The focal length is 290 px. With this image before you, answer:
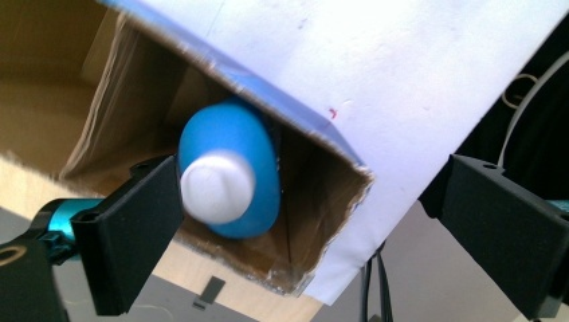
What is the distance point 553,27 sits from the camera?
291 mm

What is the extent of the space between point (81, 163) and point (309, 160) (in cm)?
21.3

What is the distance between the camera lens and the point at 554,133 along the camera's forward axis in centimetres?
37.2

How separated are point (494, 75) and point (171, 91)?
33.2 centimetres

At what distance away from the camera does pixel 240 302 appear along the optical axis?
1.291 feet

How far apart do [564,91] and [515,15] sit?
6.85 inches

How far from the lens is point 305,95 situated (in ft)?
1.001

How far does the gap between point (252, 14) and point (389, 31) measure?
0.449 feet

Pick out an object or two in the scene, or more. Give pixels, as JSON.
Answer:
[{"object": "box wall", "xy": [313, 138]}, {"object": "bottle", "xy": [231, 144]}, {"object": "cap", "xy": [218, 185]}]

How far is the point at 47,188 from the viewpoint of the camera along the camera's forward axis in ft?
1.121

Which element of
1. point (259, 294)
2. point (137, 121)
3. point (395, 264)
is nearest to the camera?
point (137, 121)

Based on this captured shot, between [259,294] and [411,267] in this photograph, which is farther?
[411,267]

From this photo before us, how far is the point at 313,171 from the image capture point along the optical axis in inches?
11.34

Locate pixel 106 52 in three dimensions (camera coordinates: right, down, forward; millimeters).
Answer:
(-174, -106, 284)

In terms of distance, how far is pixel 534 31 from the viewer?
292 mm

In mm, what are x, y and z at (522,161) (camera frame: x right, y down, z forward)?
(326, 2, 391)

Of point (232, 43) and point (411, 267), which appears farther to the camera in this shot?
point (411, 267)

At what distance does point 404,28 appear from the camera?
0.288m
